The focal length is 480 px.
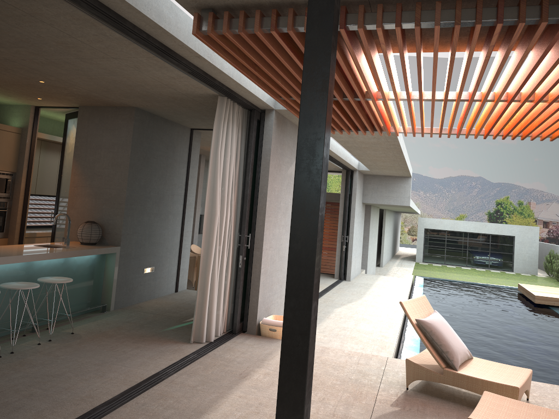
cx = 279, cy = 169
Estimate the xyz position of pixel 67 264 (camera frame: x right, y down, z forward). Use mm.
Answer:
(-2714, 1220, 6172)

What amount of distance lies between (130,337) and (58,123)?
5.26 meters

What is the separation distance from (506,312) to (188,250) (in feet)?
24.3

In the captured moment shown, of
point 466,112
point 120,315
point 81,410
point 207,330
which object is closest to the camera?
point 81,410

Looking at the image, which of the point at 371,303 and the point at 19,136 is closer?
the point at 19,136

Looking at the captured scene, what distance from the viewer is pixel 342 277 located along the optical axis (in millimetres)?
13977

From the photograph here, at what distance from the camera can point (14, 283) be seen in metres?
5.10

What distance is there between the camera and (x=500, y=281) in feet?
74.5

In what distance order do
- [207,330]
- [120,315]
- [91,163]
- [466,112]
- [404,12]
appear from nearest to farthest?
[404,12] < [466,112] < [207,330] < [120,315] < [91,163]

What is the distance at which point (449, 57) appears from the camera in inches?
138

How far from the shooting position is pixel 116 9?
343cm

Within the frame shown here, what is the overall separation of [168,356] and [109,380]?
86 centimetres

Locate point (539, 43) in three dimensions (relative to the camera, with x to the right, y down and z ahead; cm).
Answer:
(173, -83, 320)

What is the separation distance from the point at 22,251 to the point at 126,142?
2144mm

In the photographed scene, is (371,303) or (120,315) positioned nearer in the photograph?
(120,315)

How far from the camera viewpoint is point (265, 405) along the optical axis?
4.05m

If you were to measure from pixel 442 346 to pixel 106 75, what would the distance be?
4503mm

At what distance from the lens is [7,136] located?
7.43 m

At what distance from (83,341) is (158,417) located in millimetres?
2072

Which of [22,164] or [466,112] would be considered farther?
[22,164]

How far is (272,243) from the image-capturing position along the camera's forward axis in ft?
22.0

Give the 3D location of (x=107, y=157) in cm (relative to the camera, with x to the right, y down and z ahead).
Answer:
(-255, -16, 716)

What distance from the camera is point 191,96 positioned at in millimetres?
6085
